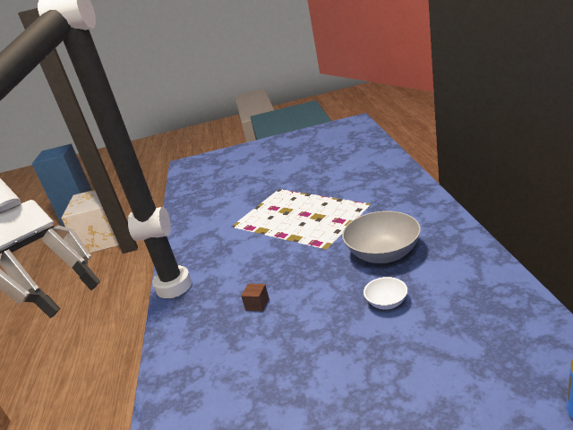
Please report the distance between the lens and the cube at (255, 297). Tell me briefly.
Roughly 96.4 centimeters.
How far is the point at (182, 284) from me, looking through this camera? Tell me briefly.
Around 107.1 centimeters.
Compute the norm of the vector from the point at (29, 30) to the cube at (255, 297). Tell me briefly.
Somewhere around 59.1 centimeters.
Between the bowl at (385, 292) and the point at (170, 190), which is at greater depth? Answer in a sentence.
The point at (170, 190) lies farther out.
